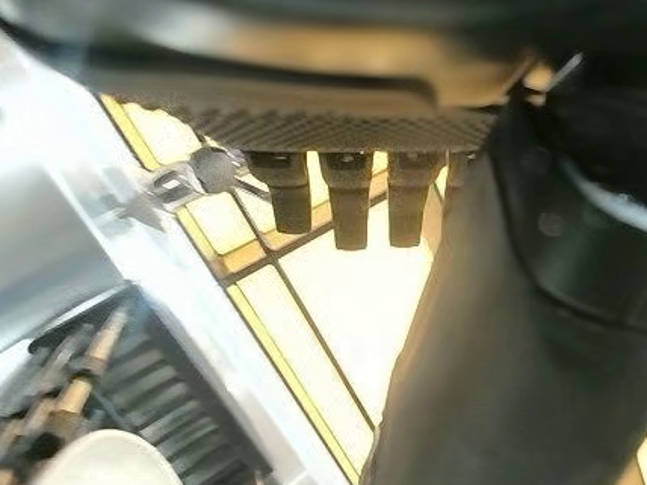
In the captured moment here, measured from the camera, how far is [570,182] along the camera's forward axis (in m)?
0.04

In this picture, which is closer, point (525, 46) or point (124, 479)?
point (525, 46)

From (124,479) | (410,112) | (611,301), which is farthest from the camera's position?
(124,479)

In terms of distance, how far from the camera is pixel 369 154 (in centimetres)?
10.8

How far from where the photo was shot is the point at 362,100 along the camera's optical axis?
63 mm

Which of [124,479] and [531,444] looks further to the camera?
[124,479]

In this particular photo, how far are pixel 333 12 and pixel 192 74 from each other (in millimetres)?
21

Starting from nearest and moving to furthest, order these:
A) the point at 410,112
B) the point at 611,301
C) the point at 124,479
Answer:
the point at 611,301, the point at 410,112, the point at 124,479

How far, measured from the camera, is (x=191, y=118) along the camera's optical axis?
7.6 cm

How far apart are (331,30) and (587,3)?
29mm

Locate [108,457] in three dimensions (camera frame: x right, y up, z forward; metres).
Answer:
(-0.106, -0.108, 0.245)

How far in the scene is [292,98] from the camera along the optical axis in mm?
66

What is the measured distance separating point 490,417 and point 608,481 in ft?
0.07

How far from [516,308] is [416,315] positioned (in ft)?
0.07

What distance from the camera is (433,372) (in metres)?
0.06

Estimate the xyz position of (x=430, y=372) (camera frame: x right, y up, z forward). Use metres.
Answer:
(0.015, -0.019, 0.063)

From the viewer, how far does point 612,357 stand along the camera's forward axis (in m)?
0.05

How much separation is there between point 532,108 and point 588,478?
0.169 feet

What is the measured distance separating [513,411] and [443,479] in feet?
0.07

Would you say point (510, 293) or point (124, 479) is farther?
point (124, 479)

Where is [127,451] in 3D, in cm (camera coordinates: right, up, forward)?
(-10.2, -11.2, 25.8)

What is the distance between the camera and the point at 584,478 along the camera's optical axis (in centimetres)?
5.9

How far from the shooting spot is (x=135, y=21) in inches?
2.31
